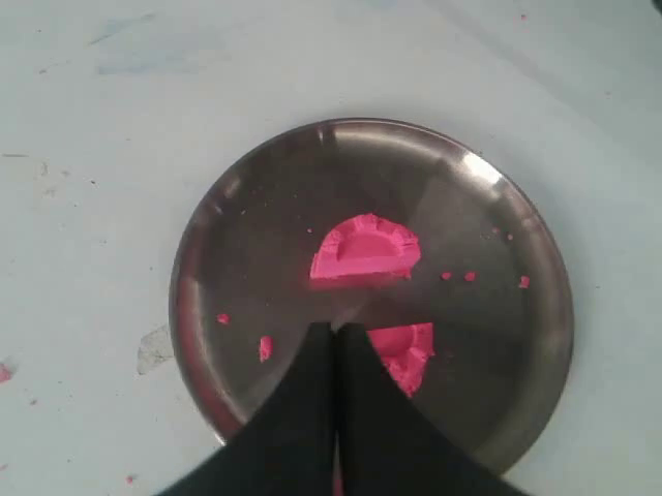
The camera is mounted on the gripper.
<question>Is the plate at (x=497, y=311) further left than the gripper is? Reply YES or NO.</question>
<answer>NO</answer>
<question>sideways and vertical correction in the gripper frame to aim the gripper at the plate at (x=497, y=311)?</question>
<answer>11.1 cm right, 10.4 cm down</answer>
